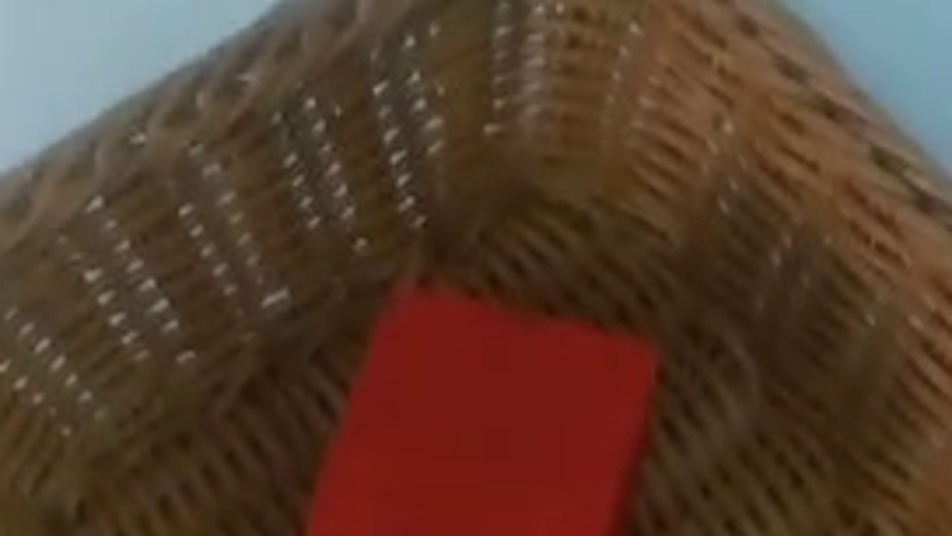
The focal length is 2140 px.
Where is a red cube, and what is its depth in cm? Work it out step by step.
Location: (477, 471)
Opposite edges: (329, 447), (621, 521)
Span in pixels = √((621 - 329)² + (521 - 447)²) = 301 px
Real span ≈ 5.0 cm
Depth = focal length · real span / span in pixels = 2140 · 5.0 / 301 = 35.5 cm
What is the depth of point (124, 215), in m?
0.390
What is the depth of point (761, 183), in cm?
39.8
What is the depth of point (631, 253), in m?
0.429
